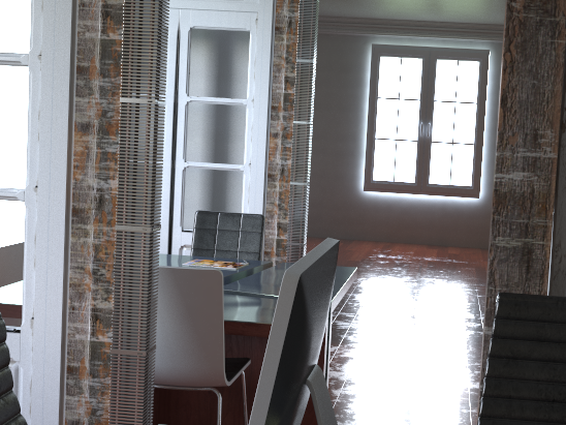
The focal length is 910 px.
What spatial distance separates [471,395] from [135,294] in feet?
8.99

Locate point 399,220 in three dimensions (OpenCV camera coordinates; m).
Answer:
(1.59, 0.11, 12.46)

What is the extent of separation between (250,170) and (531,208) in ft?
11.8

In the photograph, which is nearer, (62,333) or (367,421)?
(62,333)

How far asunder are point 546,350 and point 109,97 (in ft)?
5.05

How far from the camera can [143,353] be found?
295 cm

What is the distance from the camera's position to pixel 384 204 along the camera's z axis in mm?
12484

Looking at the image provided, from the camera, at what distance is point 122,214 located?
9.79ft

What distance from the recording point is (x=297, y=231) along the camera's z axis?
6033mm

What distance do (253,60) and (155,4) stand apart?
315 cm

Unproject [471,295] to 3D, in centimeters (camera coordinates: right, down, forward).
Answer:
(176, 78, 845)

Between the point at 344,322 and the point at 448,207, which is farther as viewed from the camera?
the point at 448,207

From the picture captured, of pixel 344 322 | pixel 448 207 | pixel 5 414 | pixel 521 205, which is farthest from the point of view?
pixel 448 207

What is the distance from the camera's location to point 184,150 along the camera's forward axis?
242 inches

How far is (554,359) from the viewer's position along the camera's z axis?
2348 millimetres

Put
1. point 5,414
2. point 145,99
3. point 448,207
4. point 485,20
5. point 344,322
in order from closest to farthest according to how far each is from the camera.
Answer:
point 5,414, point 145,99, point 344,322, point 485,20, point 448,207

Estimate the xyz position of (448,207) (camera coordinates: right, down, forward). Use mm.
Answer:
(2259, -70, 12326)

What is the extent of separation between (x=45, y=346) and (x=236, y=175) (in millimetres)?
3510

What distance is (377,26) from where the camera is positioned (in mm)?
12214

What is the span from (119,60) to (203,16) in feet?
10.6

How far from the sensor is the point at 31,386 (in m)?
3.08

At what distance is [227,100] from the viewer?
6067 mm

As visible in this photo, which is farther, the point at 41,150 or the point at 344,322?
the point at 344,322
